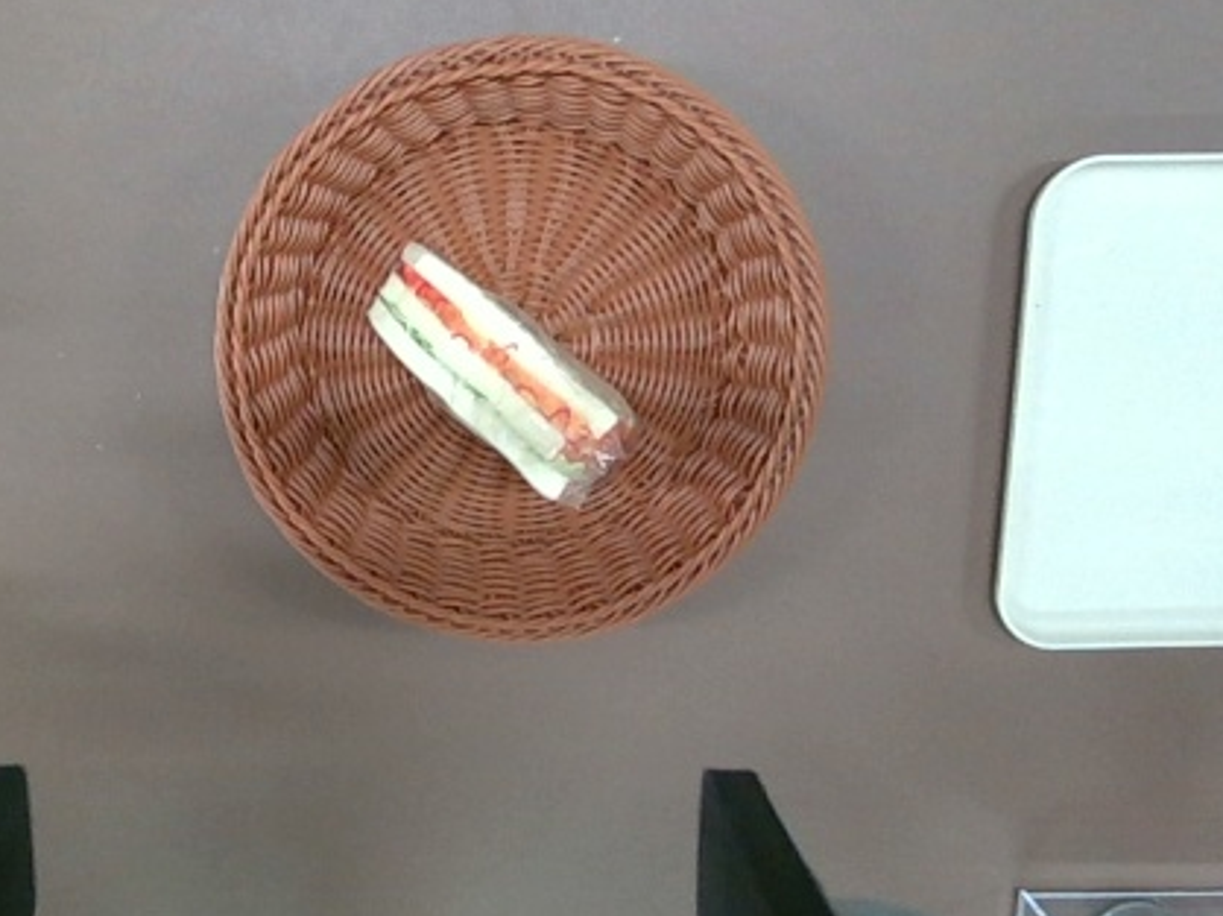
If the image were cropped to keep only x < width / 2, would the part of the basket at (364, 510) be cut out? no
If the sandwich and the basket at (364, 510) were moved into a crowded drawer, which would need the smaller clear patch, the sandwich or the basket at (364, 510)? the sandwich
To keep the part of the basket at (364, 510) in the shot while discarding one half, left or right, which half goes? right
